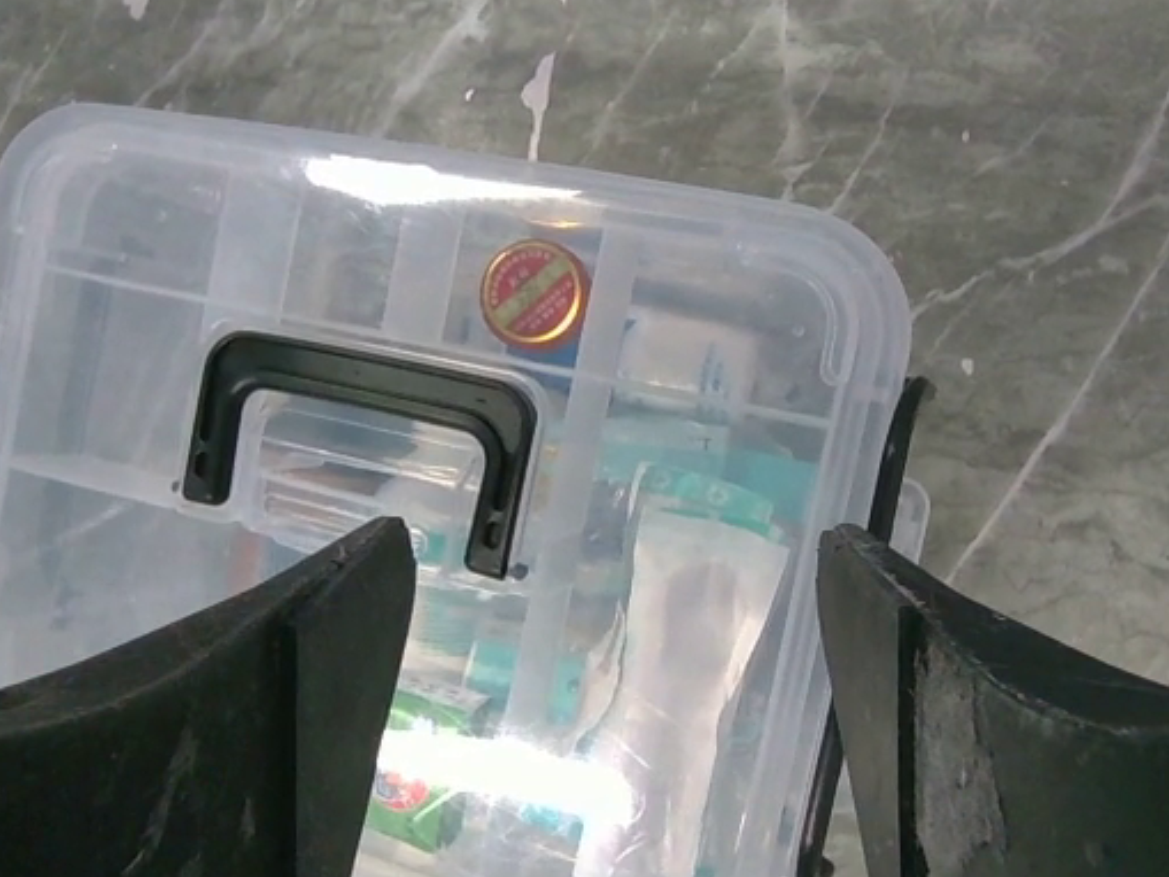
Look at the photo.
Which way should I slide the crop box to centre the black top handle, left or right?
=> left
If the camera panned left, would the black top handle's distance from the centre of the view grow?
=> no
